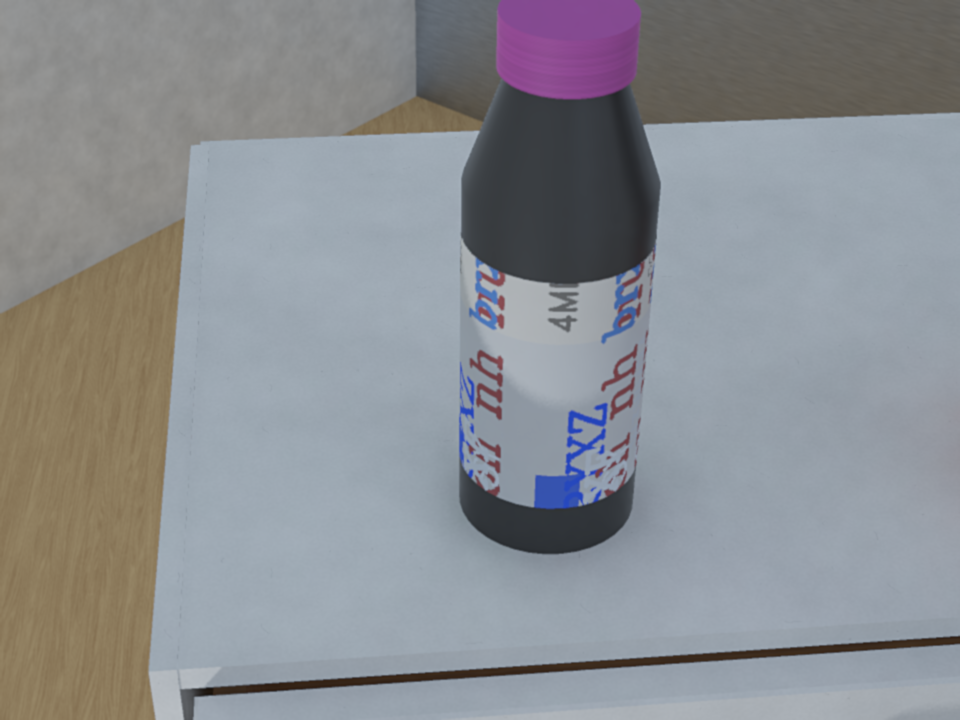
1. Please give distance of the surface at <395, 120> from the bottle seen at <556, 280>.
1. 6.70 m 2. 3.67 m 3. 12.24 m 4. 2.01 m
2. 3.67 m
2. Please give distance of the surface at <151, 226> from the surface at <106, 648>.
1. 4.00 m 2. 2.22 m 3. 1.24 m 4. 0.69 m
3. 1.24 m
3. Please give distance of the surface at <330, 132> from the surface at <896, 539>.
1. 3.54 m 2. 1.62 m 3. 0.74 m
1. 3.54 m
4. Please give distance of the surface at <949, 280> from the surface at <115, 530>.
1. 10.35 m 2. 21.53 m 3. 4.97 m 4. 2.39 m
4. 2.39 m
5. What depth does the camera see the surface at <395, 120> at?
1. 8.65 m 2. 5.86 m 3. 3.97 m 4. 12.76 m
3. 3.97 m
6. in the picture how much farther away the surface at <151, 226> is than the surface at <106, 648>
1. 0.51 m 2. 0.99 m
2. 0.99 m
